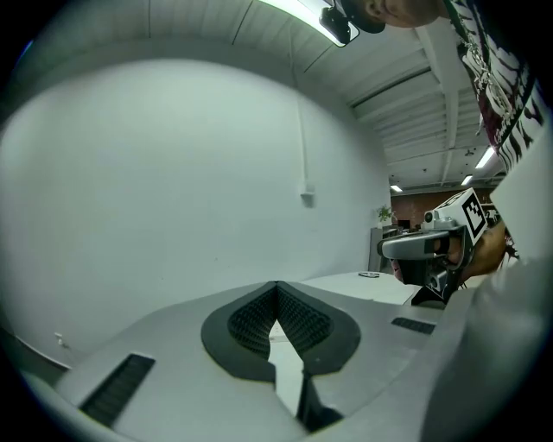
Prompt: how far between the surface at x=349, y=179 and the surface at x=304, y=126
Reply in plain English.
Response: The distance is about 23.8 in.

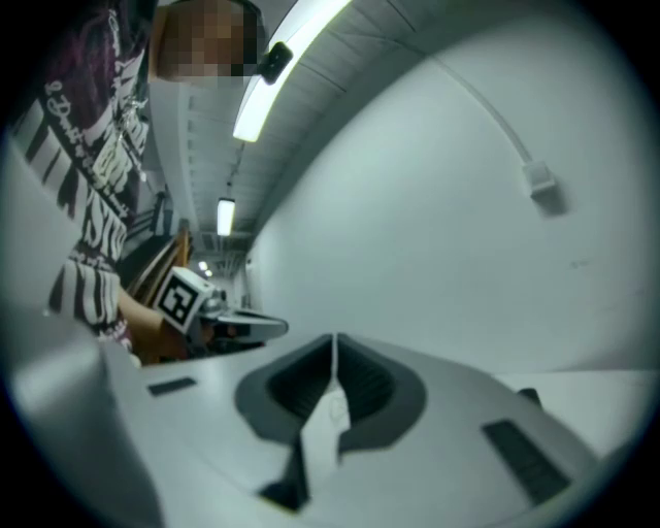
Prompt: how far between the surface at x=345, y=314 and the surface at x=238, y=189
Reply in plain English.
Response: The distance is about 85.3 in.

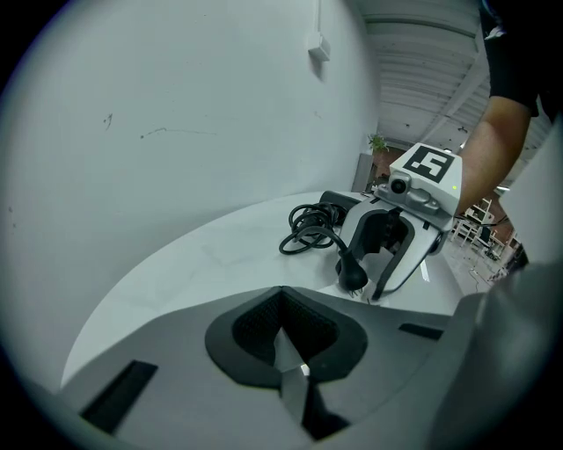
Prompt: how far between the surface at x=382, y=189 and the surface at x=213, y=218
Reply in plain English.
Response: The distance is about 13.1 in.

